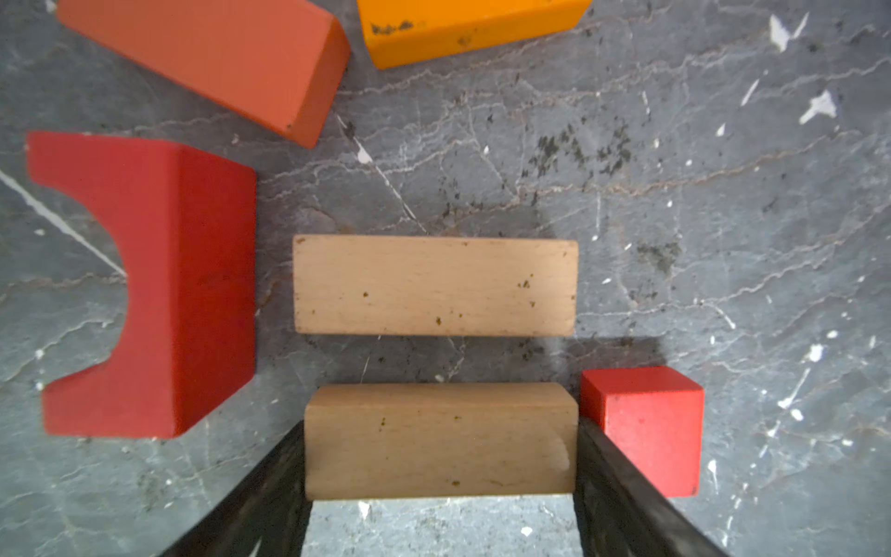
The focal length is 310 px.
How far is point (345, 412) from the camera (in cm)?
8.3
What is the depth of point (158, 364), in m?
0.067
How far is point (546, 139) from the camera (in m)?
0.093
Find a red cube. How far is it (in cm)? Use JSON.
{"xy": [645, 404], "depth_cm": 8.7}
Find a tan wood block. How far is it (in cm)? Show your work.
Position in the image: (372, 285)
Edge pixels: (293, 283), (576, 288)
Span in the image = √((576 − 293)² + (288 − 283)²) = 283 px
True span ≈ 7.4 cm
Distance = focal length × true span ÷ span in the image = 310 × 7.4 ÷ 283 = 8.1 cm
